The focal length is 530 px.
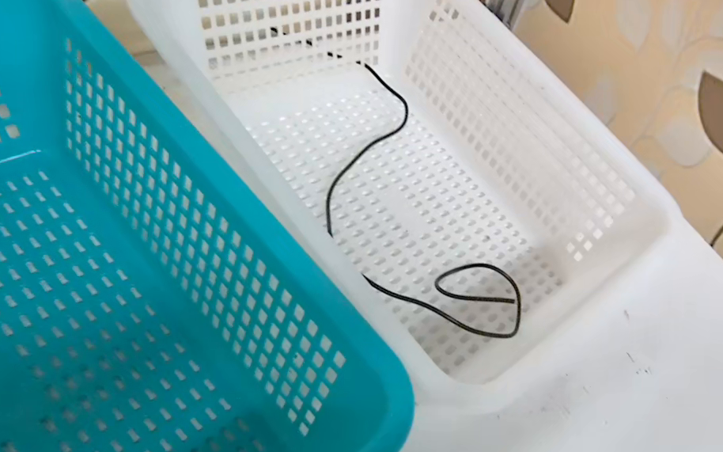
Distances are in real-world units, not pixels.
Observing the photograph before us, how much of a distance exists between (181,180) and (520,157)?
27.3cm

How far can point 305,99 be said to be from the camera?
0.503 m

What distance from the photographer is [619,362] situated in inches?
15.75

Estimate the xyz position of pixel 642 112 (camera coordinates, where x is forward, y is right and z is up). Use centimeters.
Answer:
(61.3, 35.0, 13.3)

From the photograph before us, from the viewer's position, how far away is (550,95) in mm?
427

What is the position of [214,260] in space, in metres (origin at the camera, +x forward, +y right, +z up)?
(0.327, -0.078, -0.021)

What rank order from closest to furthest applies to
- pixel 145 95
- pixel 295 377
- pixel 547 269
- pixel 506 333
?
pixel 295 377
pixel 145 95
pixel 506 333
pixel 547 269

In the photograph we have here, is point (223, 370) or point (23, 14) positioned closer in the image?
point (223, 370)

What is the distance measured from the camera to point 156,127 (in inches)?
12.84

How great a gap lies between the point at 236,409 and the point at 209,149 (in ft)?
0.469

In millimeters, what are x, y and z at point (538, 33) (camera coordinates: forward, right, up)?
(717, 247, 245)

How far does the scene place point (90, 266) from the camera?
0.379m

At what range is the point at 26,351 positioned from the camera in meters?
0.341

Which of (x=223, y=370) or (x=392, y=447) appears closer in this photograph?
(x=392, y=447)

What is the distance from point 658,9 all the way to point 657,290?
0.314 meters

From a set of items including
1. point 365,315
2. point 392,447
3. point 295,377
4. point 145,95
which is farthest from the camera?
point 145,95

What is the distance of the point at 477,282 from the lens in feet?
1.371

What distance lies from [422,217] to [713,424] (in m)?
0.296

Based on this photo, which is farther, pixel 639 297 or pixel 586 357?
pixel 639 297

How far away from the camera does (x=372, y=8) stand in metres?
0.504

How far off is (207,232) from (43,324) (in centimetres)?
11.3

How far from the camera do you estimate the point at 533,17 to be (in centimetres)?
71.6

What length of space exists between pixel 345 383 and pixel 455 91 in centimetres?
31.2
